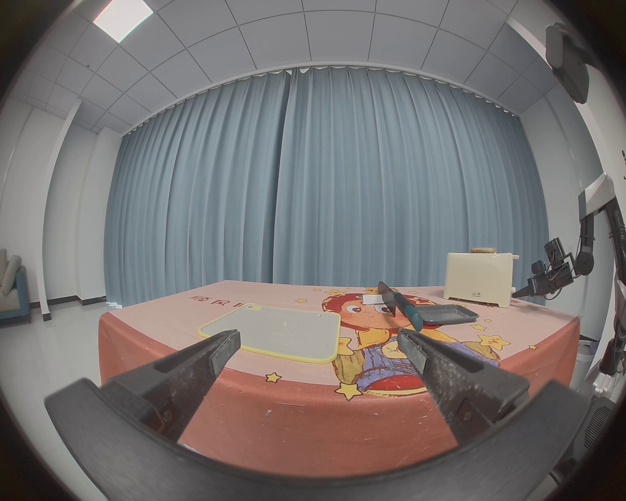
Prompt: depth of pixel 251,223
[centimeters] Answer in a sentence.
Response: The range from the camera to pixel 251,223 is 126.9 centimeters.

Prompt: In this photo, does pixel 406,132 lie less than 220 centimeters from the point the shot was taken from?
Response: yes

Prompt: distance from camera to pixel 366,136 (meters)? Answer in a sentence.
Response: In camera coordinates, pixel 366,136 has a depth of 1.212 meters.

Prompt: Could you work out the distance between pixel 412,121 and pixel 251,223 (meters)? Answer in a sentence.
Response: The vector from pixel 412,121 to pixel 251,223 has a length of 1.670 meters.

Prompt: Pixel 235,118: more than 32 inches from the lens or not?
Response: yes

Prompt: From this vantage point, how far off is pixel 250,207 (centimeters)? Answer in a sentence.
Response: Seen from the camera, pixel 250,207 lies at a depth of 127.3 centimeters.

